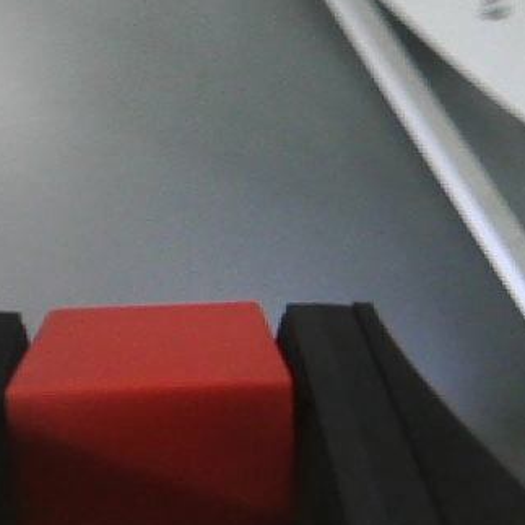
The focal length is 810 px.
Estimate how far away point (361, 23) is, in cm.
111.4
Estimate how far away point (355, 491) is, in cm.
8.1
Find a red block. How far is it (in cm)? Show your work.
Location: (151, 434)
Edge pixels: (13, 444), (293, 444)
Apparent span = 293 - 13 = 280 px
Actual span: about 3.5 cm
Distance from the camera = focal length * actual span / apparent span = 810 * 3.5 / 280 = 10.1 cm
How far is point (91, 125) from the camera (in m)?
1.312
